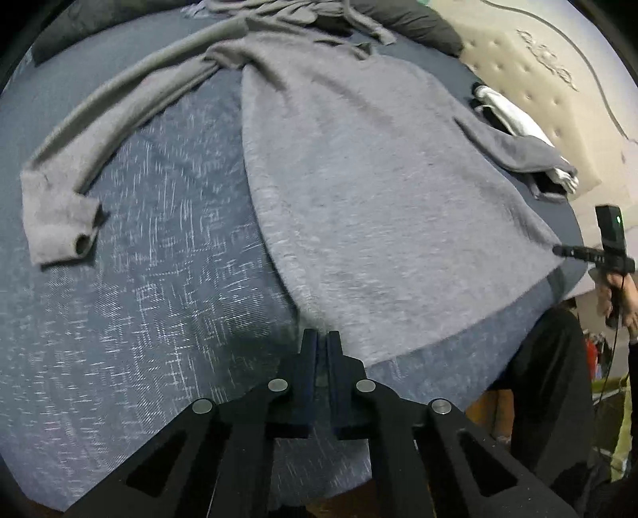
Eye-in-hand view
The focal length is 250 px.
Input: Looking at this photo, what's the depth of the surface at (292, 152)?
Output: 22.7 centimeters
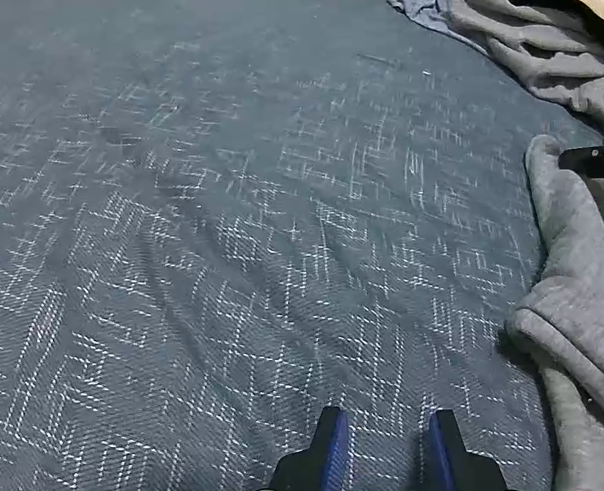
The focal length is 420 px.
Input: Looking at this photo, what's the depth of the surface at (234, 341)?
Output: 13.4 centimeters
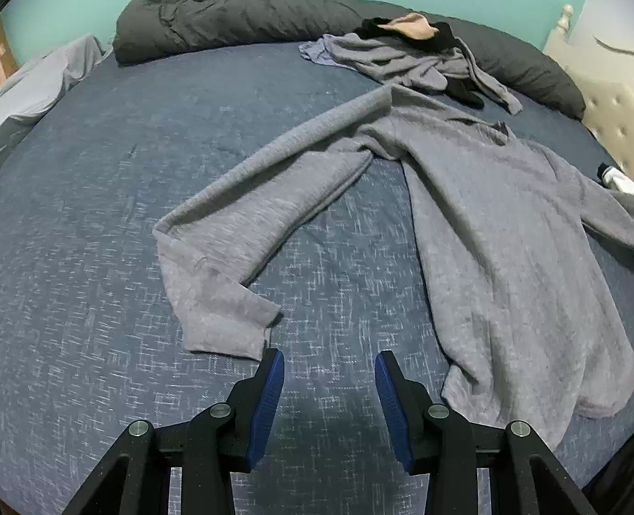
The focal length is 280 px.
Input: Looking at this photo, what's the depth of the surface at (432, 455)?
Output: 5.8 centimeters
